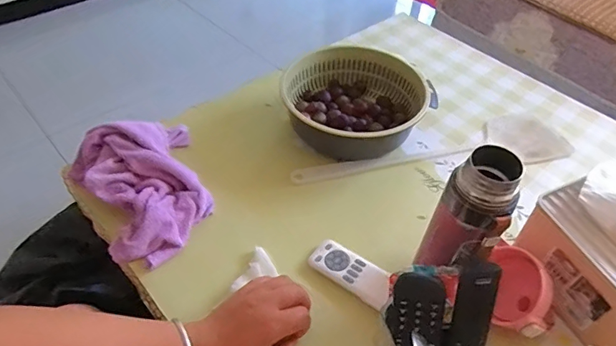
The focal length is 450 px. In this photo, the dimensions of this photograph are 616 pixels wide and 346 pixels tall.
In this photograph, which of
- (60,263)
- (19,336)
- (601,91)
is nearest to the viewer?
(19,336)

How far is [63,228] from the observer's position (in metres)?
0.905

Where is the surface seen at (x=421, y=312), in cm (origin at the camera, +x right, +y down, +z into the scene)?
(10.1, 12.4, 39.3)

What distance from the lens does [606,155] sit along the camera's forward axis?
0.704 meters

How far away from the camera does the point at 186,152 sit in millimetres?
685

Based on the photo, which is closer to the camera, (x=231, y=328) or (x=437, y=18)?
(x=231, y=328)

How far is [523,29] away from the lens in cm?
123.9

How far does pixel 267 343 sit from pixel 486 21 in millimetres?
1207

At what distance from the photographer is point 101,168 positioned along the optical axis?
58.3cm

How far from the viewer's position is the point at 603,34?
109.1 centimetres

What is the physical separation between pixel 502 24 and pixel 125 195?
1162mm

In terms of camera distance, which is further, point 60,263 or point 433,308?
point 60,263

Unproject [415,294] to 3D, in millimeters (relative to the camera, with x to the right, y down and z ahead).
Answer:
(95, 107, 391)

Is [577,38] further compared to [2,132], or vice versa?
[2,132]

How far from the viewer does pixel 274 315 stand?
446mm

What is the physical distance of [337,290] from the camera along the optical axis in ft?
1.734

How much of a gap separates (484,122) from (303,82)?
314mm

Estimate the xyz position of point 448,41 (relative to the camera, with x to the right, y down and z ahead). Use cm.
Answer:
(29.8, -27.9, 93.8)

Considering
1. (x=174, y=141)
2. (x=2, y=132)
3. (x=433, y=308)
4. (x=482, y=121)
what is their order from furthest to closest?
1. (x=2, y=132)
2. (x=482, y=121)
3. (x=174, y=141)
4. (x=433, y=308)

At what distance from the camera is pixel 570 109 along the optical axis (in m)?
0.779

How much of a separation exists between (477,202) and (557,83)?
0.995 m

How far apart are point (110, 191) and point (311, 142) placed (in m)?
0.291

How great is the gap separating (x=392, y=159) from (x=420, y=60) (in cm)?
30.0
